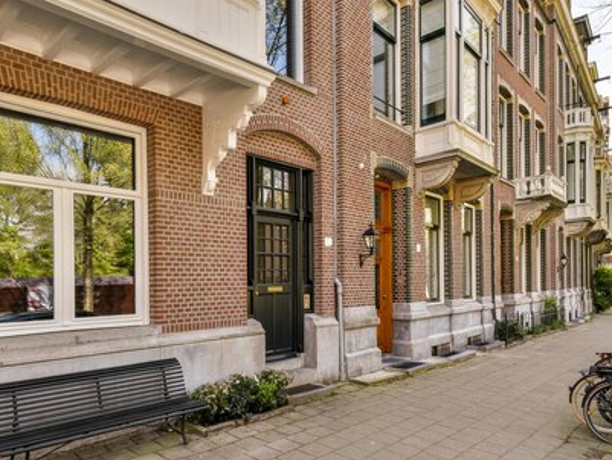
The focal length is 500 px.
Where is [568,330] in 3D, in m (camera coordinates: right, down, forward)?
(8.67, 3.33, 17.87)

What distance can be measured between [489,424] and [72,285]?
526 cm

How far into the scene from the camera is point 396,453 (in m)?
5.39

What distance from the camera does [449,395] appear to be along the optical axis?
7.93 m

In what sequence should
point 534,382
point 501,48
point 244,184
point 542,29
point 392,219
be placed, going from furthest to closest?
point 542,29
point 501,48
point 392,219
point 534,382
point 244,184

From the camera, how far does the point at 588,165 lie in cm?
2415

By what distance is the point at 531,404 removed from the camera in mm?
7634

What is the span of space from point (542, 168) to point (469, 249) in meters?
8.53

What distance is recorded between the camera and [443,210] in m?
12.1

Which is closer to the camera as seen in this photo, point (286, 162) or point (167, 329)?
point (167, 329)

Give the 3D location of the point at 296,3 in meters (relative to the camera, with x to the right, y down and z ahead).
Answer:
(-0.17, -3.77, 8.25)

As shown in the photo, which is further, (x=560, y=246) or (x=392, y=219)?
(x=560, y=246)

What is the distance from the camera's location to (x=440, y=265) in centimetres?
1194

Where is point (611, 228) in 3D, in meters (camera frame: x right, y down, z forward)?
(22.72, -0.18, 40.30)

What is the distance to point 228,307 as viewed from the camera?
22.0 feet

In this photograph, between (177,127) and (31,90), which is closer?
(31,90)

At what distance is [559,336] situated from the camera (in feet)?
52.0

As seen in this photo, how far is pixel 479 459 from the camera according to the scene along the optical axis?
534 centimetres

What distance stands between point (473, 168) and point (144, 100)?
8.08 metres

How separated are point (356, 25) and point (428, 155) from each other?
3.12 m

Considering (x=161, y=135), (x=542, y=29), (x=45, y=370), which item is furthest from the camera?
(x=542, y=29)

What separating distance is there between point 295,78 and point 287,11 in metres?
1.16

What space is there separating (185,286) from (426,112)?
7245 mm
